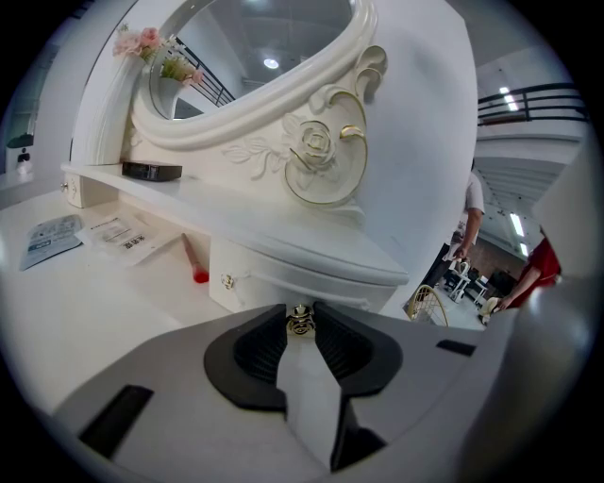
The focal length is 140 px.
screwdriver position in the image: not in the image
the red-tipped stick at pixel [192, 262] z distance from camera: 6 inches
